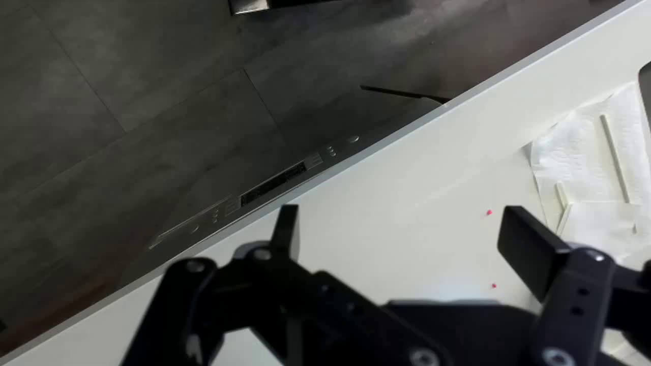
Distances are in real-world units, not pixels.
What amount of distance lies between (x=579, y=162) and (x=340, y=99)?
0.880 metres

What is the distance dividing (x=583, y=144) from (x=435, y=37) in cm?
88.7

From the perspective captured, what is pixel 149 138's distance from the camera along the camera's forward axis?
4.205 feet

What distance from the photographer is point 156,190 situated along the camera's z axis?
1334mm

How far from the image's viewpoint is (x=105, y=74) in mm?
1205

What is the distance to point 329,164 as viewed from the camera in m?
0.566

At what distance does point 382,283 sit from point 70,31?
4.021 ft

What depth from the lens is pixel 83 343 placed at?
534 millimetres

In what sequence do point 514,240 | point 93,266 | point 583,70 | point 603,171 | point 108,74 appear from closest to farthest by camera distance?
point 514,240 → point 583,70 → point 603,171 → point 108,74 → point 93,266

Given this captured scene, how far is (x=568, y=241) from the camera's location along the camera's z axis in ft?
1.931

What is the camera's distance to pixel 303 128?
133.8 centimetres

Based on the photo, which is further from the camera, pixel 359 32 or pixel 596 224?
pixel 359 32

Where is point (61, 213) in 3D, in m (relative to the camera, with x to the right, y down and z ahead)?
(-0.937, 0.104, 1.315)

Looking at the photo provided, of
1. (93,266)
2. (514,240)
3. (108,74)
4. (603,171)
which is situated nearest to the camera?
(514,240)

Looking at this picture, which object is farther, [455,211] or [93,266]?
[93,266]

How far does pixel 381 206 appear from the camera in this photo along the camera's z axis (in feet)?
1.768

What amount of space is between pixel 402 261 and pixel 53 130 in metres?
1.254

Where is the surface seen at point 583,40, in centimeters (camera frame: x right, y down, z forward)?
(34.9, -19.6, 51.0)

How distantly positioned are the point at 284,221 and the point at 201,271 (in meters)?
0.042

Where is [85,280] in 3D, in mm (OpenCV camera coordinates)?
(-904, 360, 1391)

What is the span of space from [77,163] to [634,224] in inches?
59.49

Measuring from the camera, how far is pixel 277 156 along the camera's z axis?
135.2 centimetres
